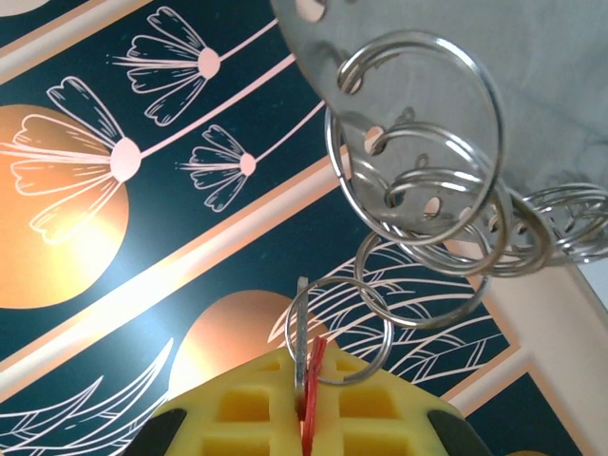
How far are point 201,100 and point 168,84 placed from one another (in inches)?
1.96

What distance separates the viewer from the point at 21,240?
1.566 feet

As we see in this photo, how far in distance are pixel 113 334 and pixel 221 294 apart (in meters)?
0.146

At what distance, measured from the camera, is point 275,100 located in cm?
51.0

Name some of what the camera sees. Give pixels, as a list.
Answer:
- keys (302, 343)
- flat grey metal plate (551, 85)
- keyring (446, 233)
- red tag (315, 365)

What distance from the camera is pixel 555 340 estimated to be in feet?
1.669

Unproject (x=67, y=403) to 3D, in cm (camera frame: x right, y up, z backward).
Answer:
(-29.6, -21.8, -46.9)

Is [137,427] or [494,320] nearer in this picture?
[137,427]

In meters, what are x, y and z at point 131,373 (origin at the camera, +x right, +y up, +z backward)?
(-0.218, -0.184, -0.477)

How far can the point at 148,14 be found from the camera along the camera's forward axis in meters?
0.508

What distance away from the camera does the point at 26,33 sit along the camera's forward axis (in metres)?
0.496

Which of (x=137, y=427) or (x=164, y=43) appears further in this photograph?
(x=164, y=43)

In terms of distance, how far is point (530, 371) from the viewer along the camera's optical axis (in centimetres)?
50.5

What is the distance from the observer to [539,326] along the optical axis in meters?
0.509

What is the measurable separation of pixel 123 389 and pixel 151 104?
1.229 ft

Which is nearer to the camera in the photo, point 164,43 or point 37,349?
point 37,349

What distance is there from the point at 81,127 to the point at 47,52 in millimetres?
112

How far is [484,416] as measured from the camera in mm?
499
